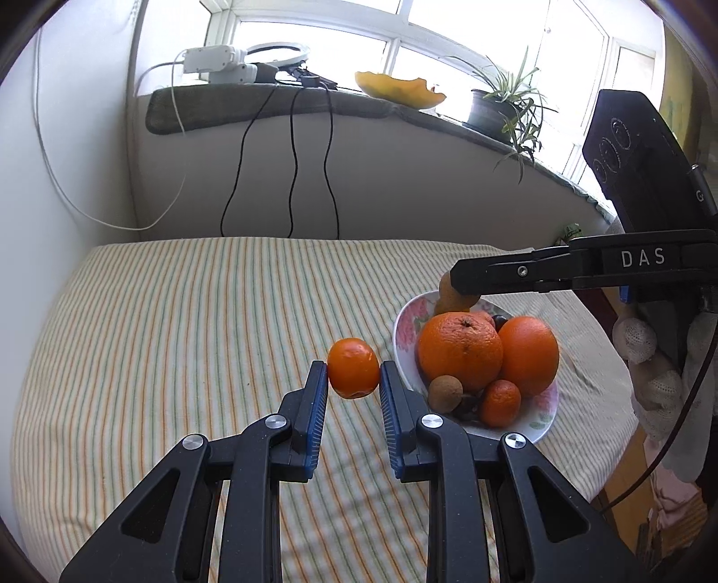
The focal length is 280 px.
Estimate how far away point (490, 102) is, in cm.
44.7
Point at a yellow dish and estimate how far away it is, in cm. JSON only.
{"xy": [395, 88], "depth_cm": 38.1}
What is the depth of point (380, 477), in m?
0.158
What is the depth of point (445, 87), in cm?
98.1
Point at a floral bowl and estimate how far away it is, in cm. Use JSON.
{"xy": [406, 334], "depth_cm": 23.3}
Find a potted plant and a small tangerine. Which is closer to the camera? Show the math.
Potted plant: pixel (498, 103), depth ≈ 41.4 cm
Small tangerine: pixel (353, 368), depth ≈ 11.4 cm
Compare the depths: 11.4 < 41.4
Closer to the camera: small tangerine
